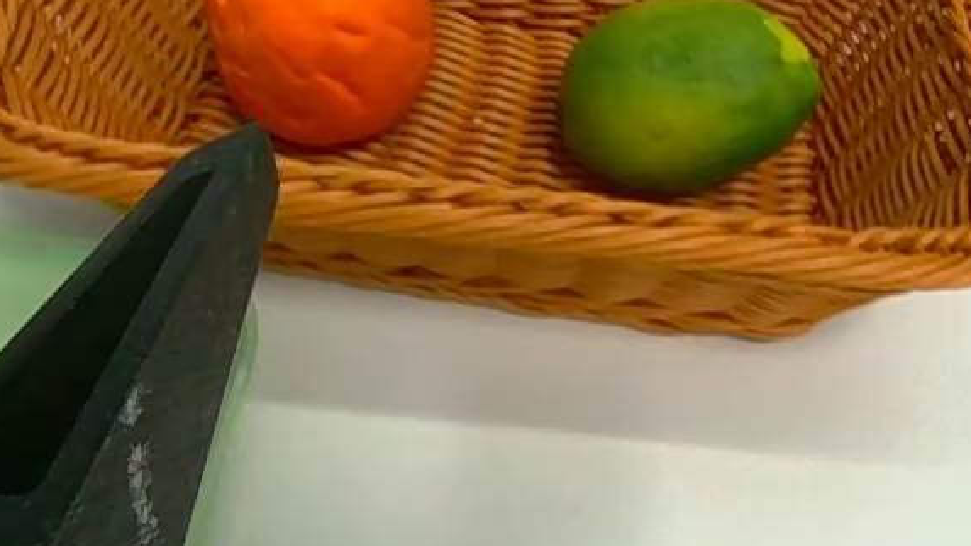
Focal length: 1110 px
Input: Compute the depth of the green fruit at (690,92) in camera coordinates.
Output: Looks like 34.5cm.
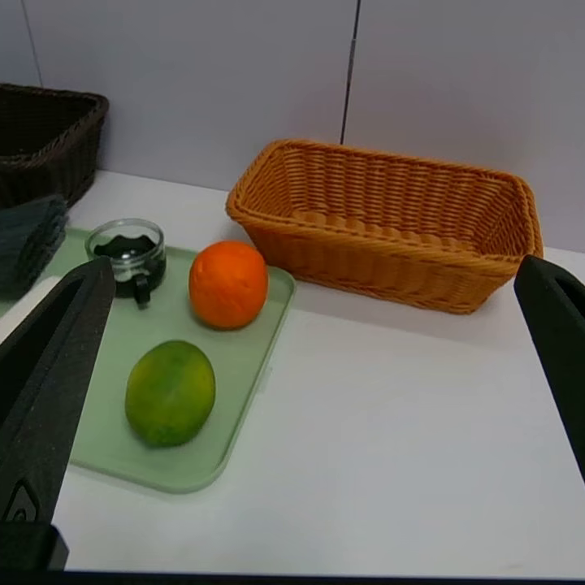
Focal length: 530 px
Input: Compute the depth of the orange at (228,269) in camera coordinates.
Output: Looks like 45.3cm.
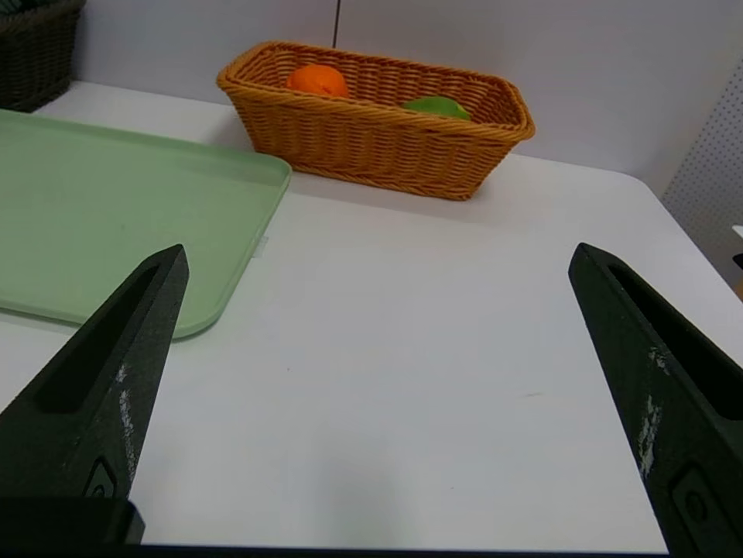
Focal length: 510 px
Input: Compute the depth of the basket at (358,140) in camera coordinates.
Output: Looks like 46.8cm.
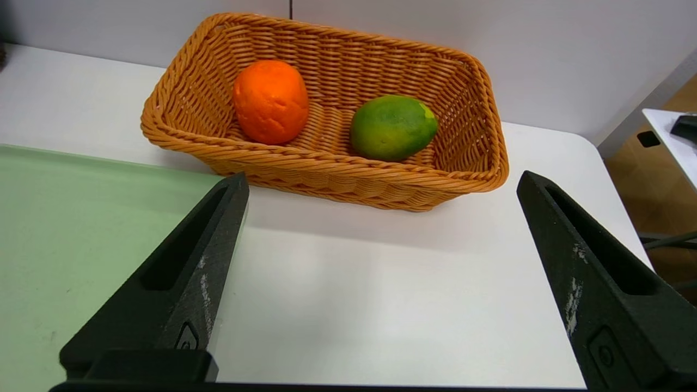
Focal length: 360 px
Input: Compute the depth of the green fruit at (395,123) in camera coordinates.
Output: Looks like 33.0cm.
